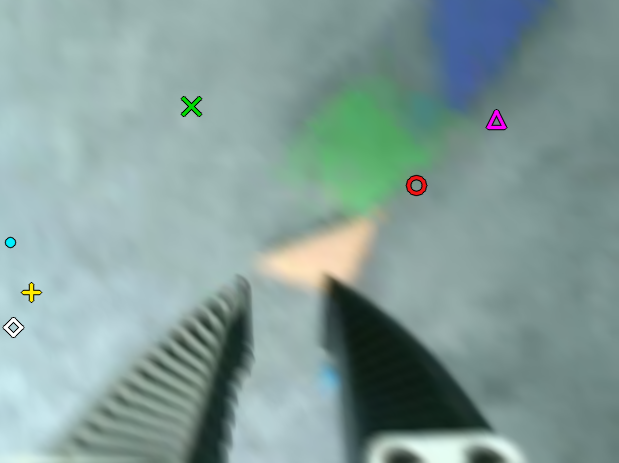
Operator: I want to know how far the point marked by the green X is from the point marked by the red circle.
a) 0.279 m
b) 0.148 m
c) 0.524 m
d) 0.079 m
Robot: d
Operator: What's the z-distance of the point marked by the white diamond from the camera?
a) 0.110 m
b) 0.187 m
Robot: b
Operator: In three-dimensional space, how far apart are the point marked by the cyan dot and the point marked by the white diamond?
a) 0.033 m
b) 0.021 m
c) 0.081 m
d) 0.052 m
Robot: a
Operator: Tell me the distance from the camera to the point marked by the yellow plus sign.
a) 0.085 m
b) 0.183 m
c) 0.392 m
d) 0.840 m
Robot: b
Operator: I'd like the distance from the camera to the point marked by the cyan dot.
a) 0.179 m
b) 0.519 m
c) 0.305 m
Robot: a
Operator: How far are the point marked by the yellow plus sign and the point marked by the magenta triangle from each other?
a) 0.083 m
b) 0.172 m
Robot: b
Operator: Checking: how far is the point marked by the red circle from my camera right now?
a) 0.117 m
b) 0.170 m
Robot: b
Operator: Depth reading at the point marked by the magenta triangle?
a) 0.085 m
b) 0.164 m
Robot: b
